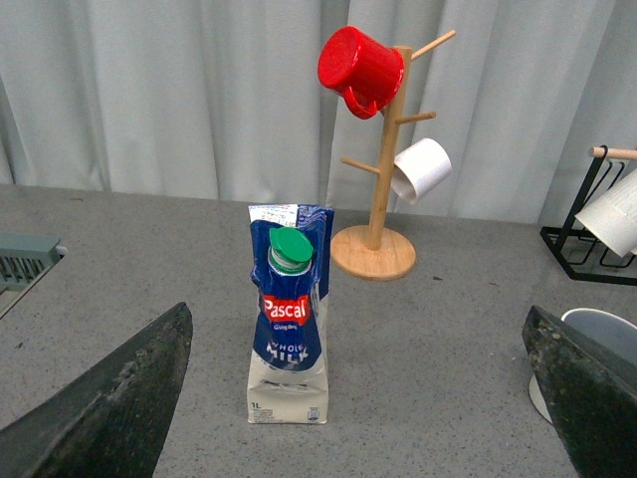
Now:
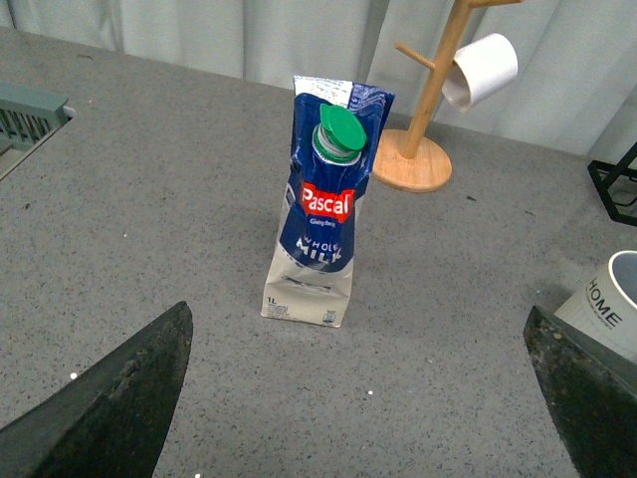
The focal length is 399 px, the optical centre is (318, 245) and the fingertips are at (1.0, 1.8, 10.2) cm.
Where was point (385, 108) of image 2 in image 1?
[327, 221]
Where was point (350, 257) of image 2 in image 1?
[319, 354]
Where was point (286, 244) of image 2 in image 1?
[259, 350]
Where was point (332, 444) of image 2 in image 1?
out of view
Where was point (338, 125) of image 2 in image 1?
[286, 244]
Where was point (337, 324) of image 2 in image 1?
[323, 420]
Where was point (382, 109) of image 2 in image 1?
[324, 223]
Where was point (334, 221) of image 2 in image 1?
[295, 324]
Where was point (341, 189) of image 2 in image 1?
[298, 296]
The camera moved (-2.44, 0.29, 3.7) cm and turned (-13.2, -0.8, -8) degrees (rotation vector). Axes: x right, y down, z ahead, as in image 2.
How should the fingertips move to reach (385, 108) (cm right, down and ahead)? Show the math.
Match in image 1: (327, 221)
Lens distortion: small
Without the rotation = (327, 221) rotated by (13.2, 0.8, 8) degrees = (343, 128)
Disparity in x = 343 − 385 = -42 px
Pixels from centre = 343 − 318 = 25 px
Depth = (focal length × move right − pixels from centre × move ahead) ÷ disparity = (399 × (-2.44) − 25 × 3.7) ÷ (-42) = (-973.56 − 92.5) ÷ (-42) = -1066.06 ÷ (-42) = 25.4 cm
Right of the camera = (x − centre x) × depth ÷ focal length = (385 − 318) × 25.4 ÷ 399 = 4.3 cm
Down from the camera = (y − centre y) × depth ÷ focal length = (108 − 245) × 25.4 ÷ 399 = -8.7 cm
From the fingertips = (right, down, depth) − fingertips = (4.3, -8.7, 25.4) − (1.0, 1.8, 10.2) = (3.3, -10.5, 15.2) cm
Between the fingers? no
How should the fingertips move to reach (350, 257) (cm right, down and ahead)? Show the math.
Match in image 1: (319, 354)
Lens distortion: small
Without the rotation = (319, 354) rotated by (13.2, 0.8, 8) degrees = (316, 259)
Disparity in x = 316 − 350 = -34 px
Pixels from centre = 316 − 318 = -2 px
Depth = (focal length × move right − pixels from centre × move ahead) ÷ disparity = (399 × (-2.44) − (-2) × 3.7) ÷ (-34) = (-973.56 − (-7.4)) ÷ (-34) = -966.16 ÷ (-34) = 28.4 cm
Right of the camera = (x − centre x) × depth ÷ focal length = (350 − 318) × 28.4 ÷ 399 = 2.3 cm
Down from the camera = (y − centre y) × depth ÷ focal length = (257 − 245) × 28.4 ÷ 399 = 0.9 cm
From the fingertips = (right, down, depth) − fingertips = (2.3, 0.9, 28.4) − (1.0, 1.8, 10.2) = (1.3, -0.9, 18.2) cm
Between the fingers? no
